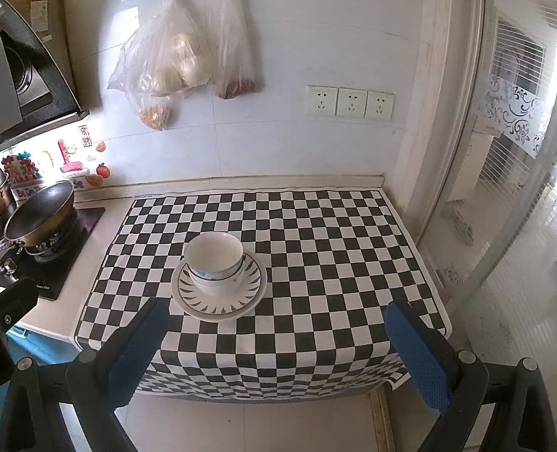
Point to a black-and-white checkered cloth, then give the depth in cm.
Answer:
[341,255], 66.7 cm

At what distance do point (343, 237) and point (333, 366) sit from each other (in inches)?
14.02

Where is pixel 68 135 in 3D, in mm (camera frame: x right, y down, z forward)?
(-768, -331, 681)

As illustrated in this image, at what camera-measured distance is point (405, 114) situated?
746 millimetres

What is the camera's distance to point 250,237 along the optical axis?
2.345 ft

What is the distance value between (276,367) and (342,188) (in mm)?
640

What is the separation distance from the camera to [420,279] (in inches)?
23.66

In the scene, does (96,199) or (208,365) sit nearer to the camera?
(208,365)

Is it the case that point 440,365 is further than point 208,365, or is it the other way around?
point 208,365

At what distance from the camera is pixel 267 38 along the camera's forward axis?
1.914ft

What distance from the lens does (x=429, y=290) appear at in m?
0.573

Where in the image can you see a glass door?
[532, 191]

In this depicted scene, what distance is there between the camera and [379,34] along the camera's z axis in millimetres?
574

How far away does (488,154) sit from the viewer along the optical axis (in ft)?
1.628

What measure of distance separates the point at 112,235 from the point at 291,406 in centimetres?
104.9

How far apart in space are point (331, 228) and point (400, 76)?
1.768ft

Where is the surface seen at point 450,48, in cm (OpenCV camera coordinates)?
(45.8, -47.3, 45.8)

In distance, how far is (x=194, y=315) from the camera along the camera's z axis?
47.6 cm
